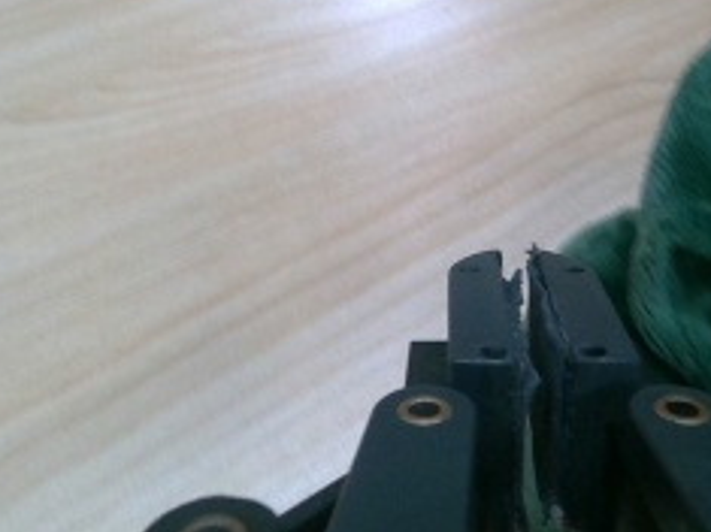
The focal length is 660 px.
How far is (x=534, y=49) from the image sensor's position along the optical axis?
257mm

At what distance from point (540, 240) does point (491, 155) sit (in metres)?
0.038

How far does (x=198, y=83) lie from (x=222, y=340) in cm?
10.5

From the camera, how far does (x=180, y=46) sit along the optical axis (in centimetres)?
26.2

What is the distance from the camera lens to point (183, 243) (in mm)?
217

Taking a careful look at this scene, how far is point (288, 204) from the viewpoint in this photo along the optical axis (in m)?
0.223

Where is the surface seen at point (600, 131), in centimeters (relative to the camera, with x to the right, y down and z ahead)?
(9.1, -5.0, 23.5)

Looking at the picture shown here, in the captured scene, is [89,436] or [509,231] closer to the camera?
[89,436]

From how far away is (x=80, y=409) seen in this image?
7.53 inches

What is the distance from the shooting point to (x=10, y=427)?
7.47 inches

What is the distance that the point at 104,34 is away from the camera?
0.266m

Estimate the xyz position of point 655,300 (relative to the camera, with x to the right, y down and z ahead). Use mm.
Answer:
(66, 8, 137)

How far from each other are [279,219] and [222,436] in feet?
0.236

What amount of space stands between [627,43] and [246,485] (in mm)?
220

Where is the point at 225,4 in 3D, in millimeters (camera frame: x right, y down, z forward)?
(-51, -105, 273)

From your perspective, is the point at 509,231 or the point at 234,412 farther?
the point at 509,231

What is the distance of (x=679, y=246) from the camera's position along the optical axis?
0.137 m

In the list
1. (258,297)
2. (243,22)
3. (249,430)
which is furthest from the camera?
(243,22)

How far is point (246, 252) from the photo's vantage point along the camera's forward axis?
0.214 metres

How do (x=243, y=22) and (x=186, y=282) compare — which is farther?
(x=243, y=22)

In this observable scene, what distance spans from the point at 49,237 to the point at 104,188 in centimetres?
2.3

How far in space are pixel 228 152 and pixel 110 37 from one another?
0.075 m

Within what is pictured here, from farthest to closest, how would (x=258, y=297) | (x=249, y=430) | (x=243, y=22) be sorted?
(x=243, y=22) > (x=258, y=297) > (x=249, y=430)
